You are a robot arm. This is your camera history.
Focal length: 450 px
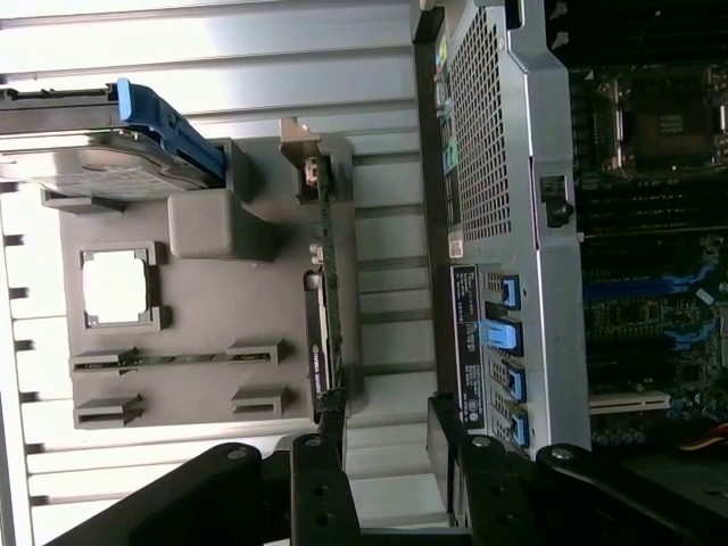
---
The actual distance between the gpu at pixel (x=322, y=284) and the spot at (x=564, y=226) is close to 13.6 cm.
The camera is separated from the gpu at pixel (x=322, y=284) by 26.0 cm.
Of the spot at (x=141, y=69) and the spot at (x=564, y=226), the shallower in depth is the spot at (x=564, y=226).
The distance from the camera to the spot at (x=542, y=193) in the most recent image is 17.1 cm.
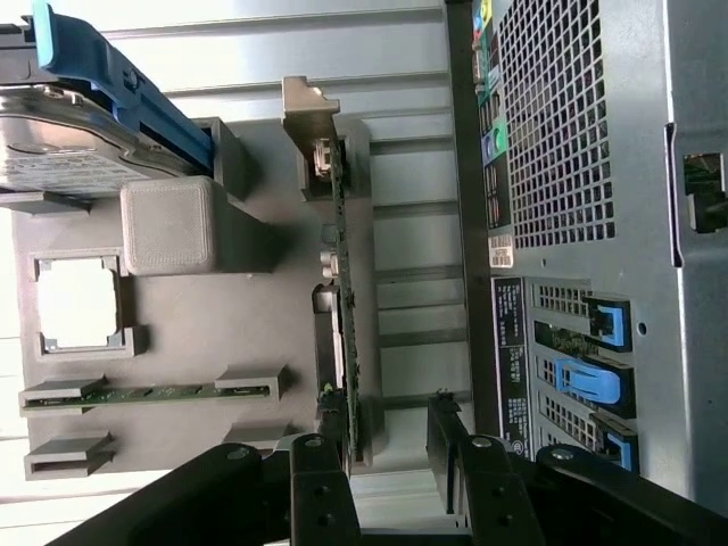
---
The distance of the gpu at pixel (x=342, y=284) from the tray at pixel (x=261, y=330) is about 9.2 cm.
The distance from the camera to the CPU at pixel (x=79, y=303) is 25.4 cm.
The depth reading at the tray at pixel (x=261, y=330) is 27.2 cm.
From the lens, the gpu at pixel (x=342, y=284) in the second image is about 20.3 cm away.
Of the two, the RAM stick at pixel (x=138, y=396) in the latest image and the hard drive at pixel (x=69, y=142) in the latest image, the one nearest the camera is the hard drive.
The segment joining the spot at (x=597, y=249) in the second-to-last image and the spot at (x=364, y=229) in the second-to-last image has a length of 16.9 cm.
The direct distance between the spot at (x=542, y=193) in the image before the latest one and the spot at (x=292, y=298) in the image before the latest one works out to 20.7 cm.
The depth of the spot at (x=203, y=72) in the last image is 27.5 cm.
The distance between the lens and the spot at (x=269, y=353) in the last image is 27.2 cm.
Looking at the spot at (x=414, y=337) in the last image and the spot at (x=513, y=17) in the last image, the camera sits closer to the spot at (x=513, y=17) in the last image.
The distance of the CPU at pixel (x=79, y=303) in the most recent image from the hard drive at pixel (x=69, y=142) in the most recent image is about 12.9 cm.
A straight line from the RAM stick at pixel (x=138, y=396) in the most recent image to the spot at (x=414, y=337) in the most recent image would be 16.4 cm long.
